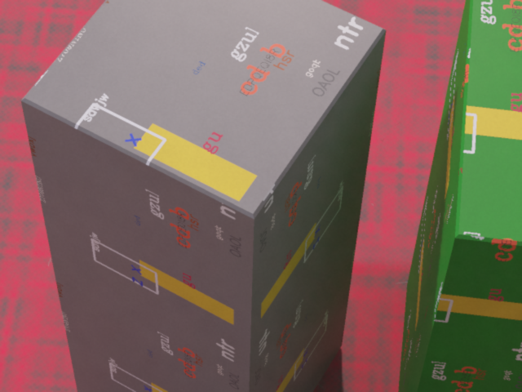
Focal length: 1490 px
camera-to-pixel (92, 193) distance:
41.1cm
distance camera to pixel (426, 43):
64.5cm
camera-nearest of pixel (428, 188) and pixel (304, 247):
pixel (304, 247)
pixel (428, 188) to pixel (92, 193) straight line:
14.5cm
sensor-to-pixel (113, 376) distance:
50.8cm
